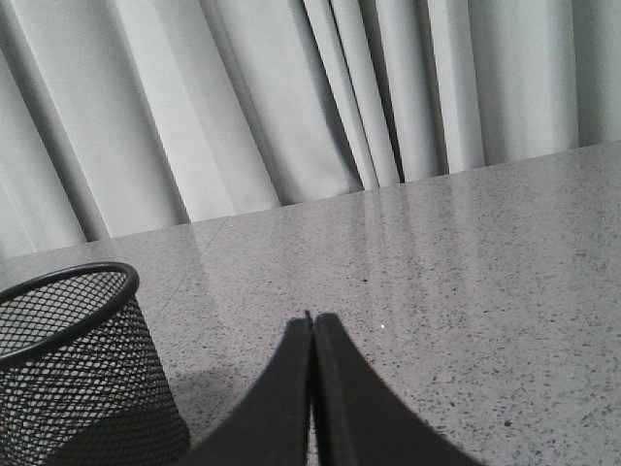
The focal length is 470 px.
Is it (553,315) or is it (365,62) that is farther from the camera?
(365,62)

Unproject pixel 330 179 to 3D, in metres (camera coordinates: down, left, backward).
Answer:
(-0.061, -0.022, -0.658)

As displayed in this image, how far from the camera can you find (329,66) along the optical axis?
58.0 cm

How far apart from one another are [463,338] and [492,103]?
1.348 feet

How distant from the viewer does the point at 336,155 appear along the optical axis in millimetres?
637

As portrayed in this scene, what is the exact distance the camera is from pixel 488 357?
0.867 feet

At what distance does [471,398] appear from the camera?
23.9 centimetres

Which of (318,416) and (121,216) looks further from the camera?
(121,216)

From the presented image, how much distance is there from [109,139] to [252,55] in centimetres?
21.8

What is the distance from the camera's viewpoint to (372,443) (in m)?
0.064

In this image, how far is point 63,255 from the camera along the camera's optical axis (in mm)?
640

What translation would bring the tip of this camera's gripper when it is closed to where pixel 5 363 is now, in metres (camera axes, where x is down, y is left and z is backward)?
(0.021, 0.116, -0.061)

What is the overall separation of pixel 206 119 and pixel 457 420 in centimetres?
48.3

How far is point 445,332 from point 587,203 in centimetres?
22.8

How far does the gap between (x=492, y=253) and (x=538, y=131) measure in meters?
0.295

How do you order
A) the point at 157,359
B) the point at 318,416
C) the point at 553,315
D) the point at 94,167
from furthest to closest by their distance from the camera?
the point at 94,167, the point at 553,315, the point at 157,359, the point at 318,416

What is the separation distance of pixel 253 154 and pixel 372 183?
163 millimetres

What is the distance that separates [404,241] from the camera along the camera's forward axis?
440 mm

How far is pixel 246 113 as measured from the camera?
0.632m

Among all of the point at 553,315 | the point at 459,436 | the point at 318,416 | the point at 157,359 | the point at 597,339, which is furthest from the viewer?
the point at 553,315

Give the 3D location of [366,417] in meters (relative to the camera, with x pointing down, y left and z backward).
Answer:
(0.029, -0.008, -0.071)

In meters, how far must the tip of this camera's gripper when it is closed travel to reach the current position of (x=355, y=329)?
0.208

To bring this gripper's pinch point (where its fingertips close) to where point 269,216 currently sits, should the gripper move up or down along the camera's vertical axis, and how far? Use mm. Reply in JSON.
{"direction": "up", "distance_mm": 39}

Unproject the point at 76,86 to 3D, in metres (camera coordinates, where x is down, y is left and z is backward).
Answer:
(-0.170, 0.298, -0.600)

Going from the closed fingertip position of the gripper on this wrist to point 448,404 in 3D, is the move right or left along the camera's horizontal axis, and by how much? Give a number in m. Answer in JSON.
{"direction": "right", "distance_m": 0.066}

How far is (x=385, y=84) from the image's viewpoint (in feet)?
1.944

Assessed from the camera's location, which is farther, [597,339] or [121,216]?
[121,216]
